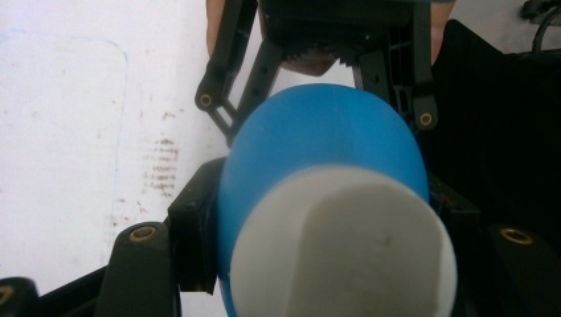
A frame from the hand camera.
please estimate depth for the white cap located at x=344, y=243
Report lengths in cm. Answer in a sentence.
The estimated depth of the white cap located at x=344, y=243 from the camera is 5.4 cm.
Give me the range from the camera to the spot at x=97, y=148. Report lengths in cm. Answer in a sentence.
In this image, the depth of the spot at x=97, y=148 is roughly 36.1 cm.
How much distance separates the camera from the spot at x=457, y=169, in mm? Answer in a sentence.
From the lens, the spot at x=457, y=169 is about 423 mm away.
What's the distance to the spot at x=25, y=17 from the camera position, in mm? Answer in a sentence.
The spot at x=25, y=17 has a depth from the camera of 359 mm.
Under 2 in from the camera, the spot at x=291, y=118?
no
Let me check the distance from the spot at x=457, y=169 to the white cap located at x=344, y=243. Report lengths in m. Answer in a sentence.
The spot at x=457, y=169 and the white cap located at x=344, y=243 are 0.446 m apart.
